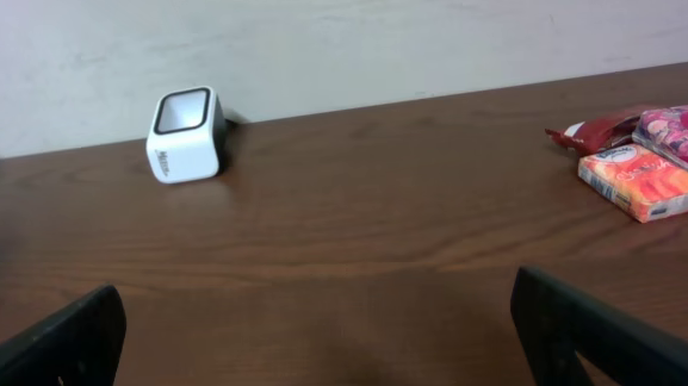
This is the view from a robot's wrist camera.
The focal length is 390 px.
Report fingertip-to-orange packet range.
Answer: It's 35.7 cm.
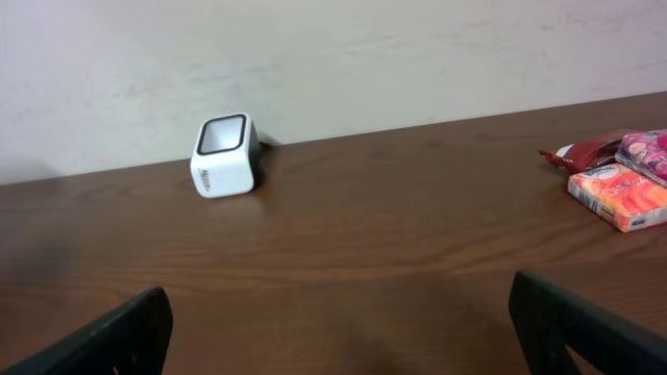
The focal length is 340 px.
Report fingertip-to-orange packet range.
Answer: It's 35.7 cm.
